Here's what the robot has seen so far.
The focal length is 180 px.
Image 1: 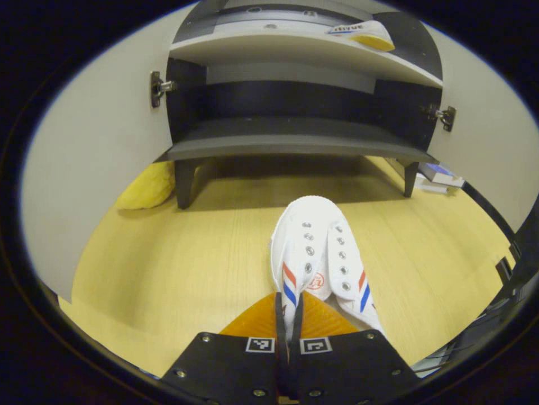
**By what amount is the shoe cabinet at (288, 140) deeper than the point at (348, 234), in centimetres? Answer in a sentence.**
Depth difference is 6.0 centimetres.

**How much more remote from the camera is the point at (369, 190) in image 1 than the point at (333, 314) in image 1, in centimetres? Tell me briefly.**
Roughly 26.0 centimetres farther from the camera.

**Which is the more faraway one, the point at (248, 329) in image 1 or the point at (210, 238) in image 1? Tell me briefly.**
Farther: the point at (210, 238) in image 1

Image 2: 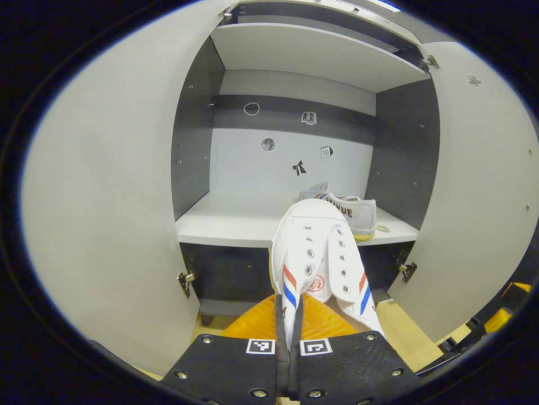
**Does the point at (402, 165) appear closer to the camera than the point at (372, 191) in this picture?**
yes

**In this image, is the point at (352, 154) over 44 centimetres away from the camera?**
yes

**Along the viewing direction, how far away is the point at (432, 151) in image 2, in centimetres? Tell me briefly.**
Looks like 27.8 centimetres.

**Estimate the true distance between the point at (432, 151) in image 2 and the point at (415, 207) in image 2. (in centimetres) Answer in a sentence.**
My estimate is 16.6 centimetres.

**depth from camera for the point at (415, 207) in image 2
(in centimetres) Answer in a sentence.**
It's 33.8 centimetres away.

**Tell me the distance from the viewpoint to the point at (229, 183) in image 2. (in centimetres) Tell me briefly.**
About 53.8 centimetres.

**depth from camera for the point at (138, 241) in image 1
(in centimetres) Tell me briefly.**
Somewhere near 25.6 centimetres.

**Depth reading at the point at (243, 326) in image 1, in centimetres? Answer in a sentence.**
That's 8.2 centimetres.

